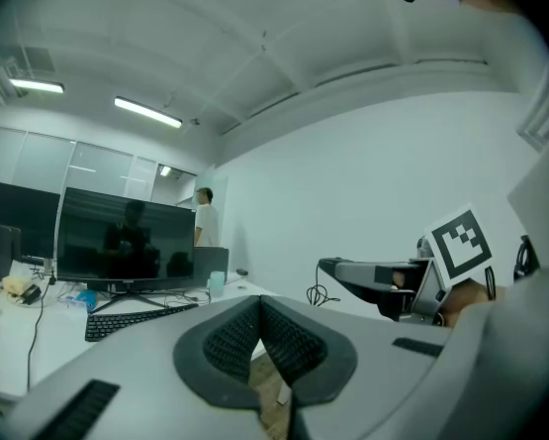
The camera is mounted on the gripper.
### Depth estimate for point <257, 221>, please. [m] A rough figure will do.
2.27 metres from the camera.

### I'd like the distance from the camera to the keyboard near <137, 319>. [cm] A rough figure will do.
Maybe 36 centimetres.

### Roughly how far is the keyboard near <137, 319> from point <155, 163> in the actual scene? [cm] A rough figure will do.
Estimated: 351 centimetres.

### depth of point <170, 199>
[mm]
Roughly 3127 millimetres from the viewpoint.

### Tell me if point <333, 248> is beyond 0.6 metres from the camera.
Yep.

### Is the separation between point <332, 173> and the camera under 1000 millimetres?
Nope.

